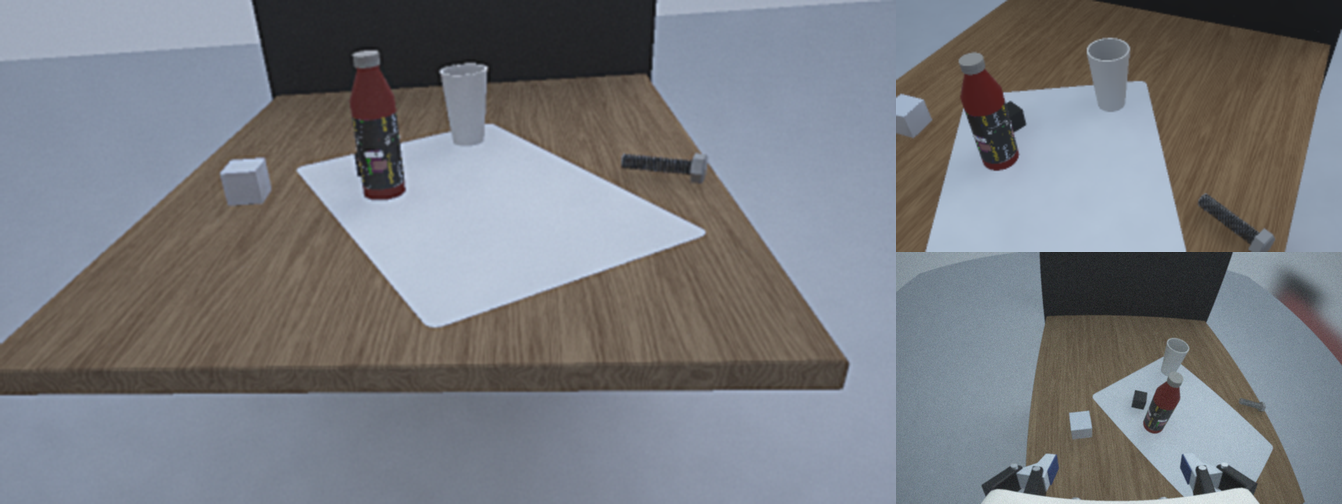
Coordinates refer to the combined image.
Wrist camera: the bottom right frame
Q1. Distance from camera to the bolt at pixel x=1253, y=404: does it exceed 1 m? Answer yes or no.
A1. no

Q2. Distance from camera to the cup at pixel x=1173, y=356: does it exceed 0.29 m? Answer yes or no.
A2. yes

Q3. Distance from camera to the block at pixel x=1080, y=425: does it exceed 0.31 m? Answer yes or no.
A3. yes

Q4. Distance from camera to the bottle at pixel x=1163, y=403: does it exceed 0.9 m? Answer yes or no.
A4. no

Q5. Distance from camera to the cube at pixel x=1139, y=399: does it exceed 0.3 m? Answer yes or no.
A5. yes

